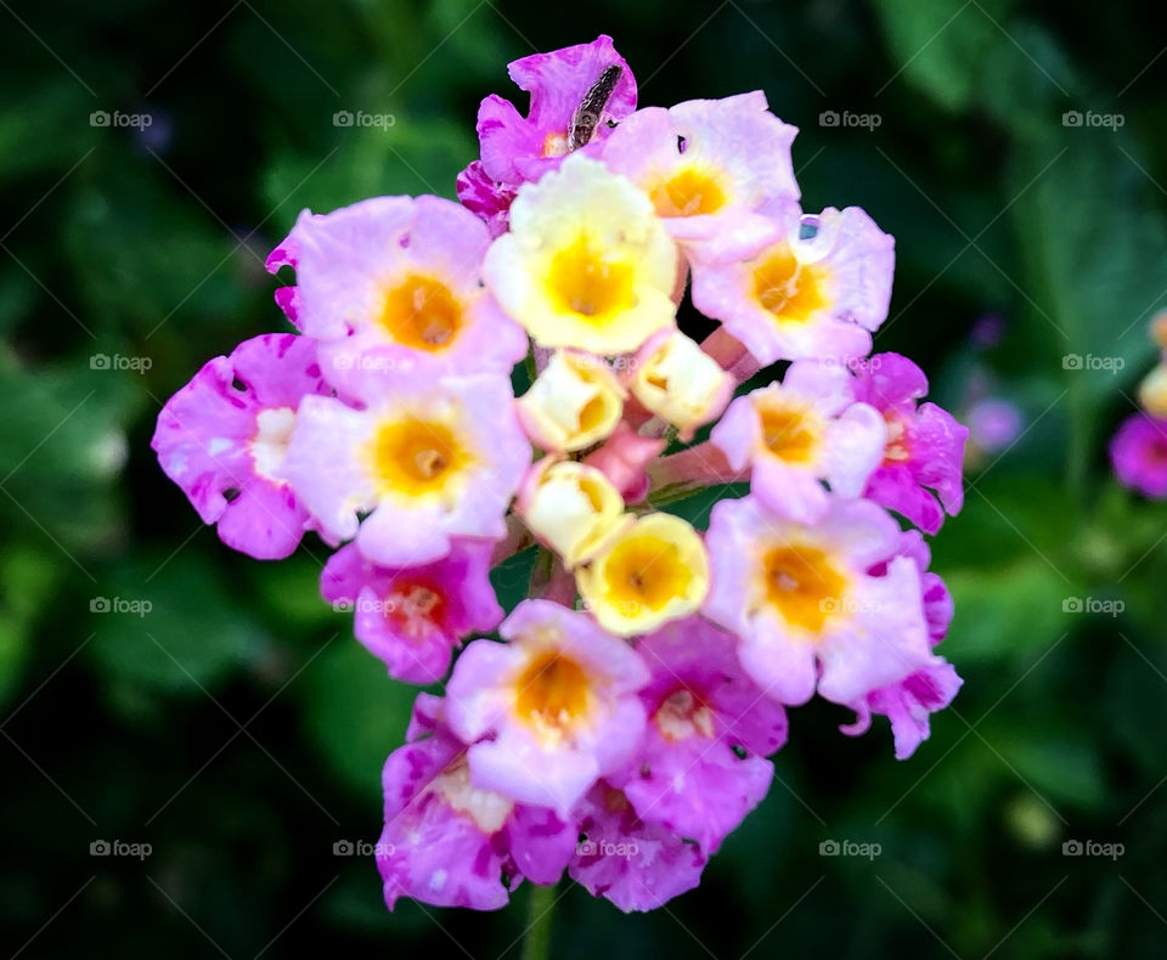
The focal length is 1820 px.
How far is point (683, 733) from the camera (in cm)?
7.4
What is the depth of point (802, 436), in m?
0.07
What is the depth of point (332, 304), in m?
0.07
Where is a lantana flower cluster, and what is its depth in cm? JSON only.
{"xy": [591, 480], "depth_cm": 7.0}
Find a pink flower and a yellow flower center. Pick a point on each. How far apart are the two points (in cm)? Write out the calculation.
Pink flower: pixel (398, 287), depth ≈ 7.4 cm
Yellow flower center: pixel (417, 457), depth ≈ 7.2 cm
Offset across the image ≈ 0.7 cm
Depth offset = 7.4 − 7.2 = 0.2 cm
Straight-line distance = √(offset across the image² + depth offset²) = √(0.7² + 0.2²) = 0.7 cm
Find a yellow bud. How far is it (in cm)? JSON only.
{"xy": [646, 576], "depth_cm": 7.1}
